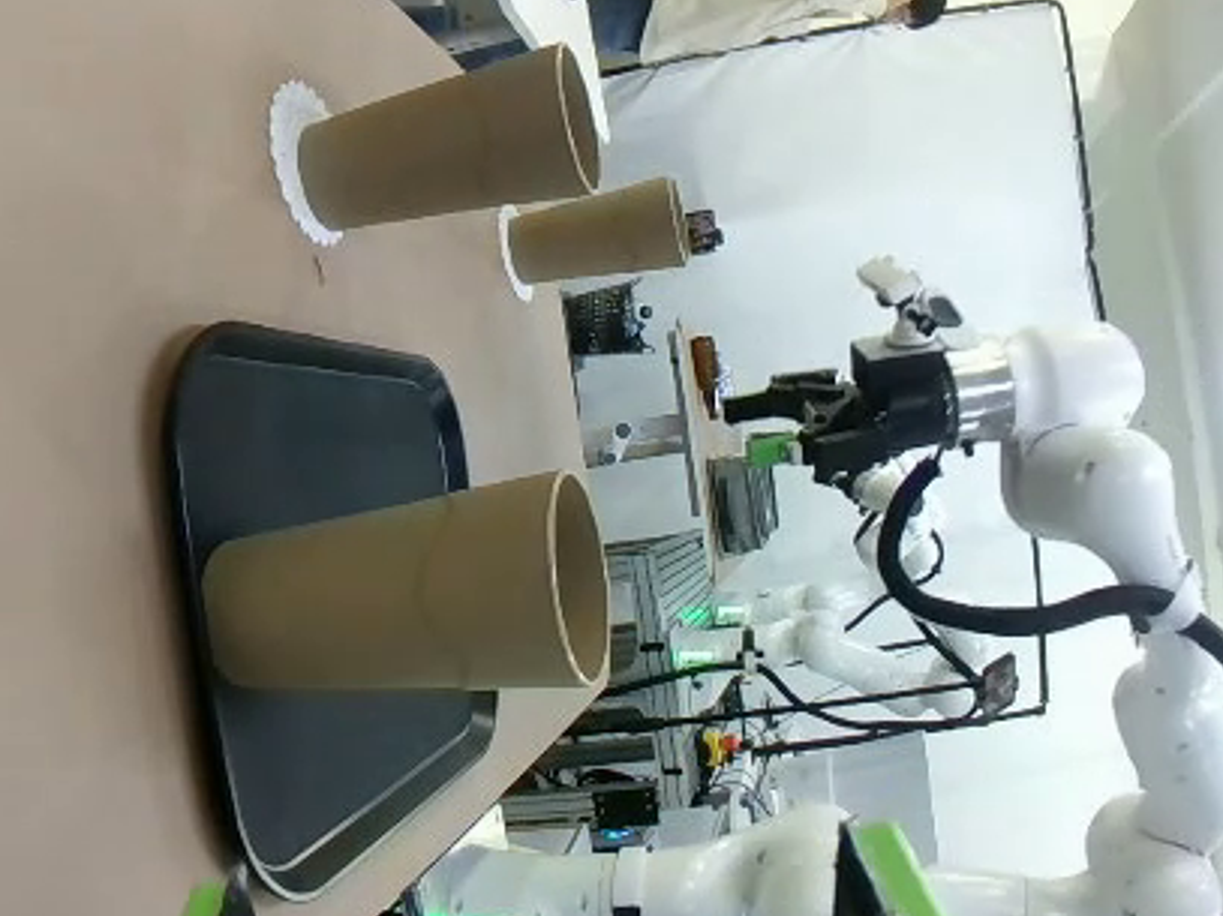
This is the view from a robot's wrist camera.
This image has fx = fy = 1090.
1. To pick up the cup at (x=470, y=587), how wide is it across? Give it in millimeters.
73
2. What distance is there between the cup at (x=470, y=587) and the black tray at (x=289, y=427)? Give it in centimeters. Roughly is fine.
19
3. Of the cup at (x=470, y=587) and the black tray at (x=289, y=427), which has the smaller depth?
cup
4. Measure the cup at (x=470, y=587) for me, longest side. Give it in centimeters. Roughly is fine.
17
